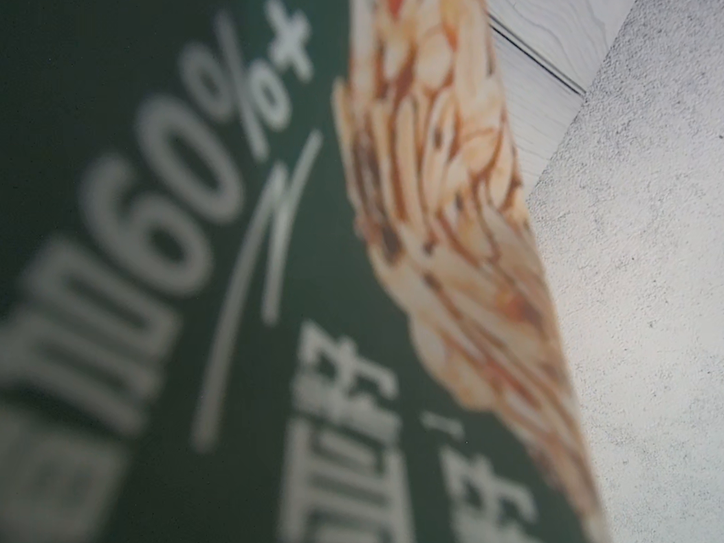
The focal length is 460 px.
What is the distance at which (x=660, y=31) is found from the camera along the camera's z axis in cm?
39.5

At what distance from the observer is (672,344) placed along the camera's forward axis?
1.456ft

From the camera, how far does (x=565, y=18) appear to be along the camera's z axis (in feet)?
1.336

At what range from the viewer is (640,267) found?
43.5 cm

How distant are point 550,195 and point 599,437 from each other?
0.842 ft

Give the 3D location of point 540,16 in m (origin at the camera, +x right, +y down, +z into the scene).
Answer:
(0.149, -0.194, 0.410)

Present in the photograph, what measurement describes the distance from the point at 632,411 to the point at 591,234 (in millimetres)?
187

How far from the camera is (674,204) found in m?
0.416

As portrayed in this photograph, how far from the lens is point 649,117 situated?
40.7 cm

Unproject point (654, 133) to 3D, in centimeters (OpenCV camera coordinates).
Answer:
(25.2, -10.8, 40.9)

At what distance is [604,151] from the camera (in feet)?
1.383

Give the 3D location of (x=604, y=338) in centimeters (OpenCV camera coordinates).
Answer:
(24.7, 6.6, 46.0)

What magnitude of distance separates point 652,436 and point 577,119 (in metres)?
0.319

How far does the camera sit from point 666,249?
1.397 feet

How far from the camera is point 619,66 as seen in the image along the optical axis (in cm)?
40.7
